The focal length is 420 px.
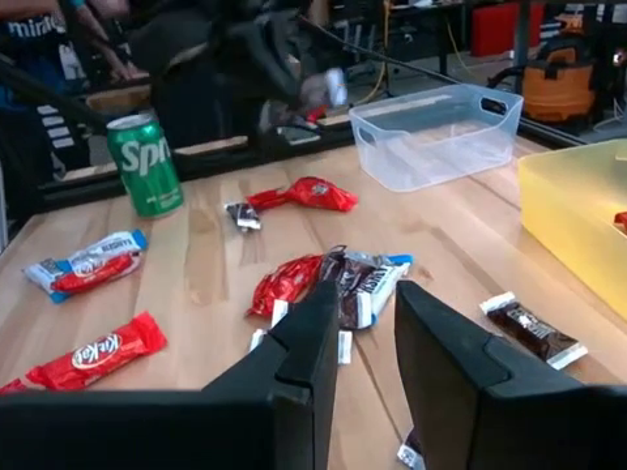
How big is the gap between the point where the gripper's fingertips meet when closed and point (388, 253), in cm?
30.6

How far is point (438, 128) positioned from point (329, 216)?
1.005 ft

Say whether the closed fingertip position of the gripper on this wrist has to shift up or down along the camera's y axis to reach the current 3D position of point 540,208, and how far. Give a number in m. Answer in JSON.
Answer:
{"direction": "up", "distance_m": 0.042}

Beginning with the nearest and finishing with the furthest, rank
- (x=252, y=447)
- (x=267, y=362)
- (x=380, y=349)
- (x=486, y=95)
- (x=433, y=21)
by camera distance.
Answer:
(x=252, y=447)
(x=267, y=362)
(x=380, y=349)
(x=486, y=95)
(x=433, y=21)

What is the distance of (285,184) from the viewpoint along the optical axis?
0.594m

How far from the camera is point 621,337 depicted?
0.276 m

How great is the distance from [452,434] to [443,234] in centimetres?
36.9

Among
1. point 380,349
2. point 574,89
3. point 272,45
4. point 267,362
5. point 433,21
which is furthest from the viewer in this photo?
point 433,21

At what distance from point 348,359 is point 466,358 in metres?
0.239

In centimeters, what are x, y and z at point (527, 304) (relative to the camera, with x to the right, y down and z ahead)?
(16.5, 5.4, 31.9)

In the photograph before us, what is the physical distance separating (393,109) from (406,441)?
52.8cm

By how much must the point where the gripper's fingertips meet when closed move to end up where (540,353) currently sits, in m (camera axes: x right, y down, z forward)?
(0.133, 0.060, 0.163)

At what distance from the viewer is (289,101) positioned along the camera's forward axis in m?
0.383

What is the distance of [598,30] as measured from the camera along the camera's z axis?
276.3 cm

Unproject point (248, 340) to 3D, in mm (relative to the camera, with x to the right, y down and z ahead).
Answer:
(-50, 82, 337)

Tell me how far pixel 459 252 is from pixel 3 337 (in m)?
0.418

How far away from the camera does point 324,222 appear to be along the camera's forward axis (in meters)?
0.482

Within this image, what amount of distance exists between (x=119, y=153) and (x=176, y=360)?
29.1 centimetres

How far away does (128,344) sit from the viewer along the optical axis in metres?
0.333

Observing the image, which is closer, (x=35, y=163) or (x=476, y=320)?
(x=476, y=320)

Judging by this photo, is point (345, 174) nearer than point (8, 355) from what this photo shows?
No

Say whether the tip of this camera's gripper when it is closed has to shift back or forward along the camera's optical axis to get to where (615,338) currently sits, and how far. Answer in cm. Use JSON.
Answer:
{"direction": "forward", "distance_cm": 16.8}

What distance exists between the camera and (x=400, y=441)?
0.795ft

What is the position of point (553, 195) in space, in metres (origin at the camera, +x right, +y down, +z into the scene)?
(0.198, -0.033, 0.339)

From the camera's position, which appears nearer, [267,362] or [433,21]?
[267,362]

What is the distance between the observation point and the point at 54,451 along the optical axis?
3.6cm

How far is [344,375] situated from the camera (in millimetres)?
290
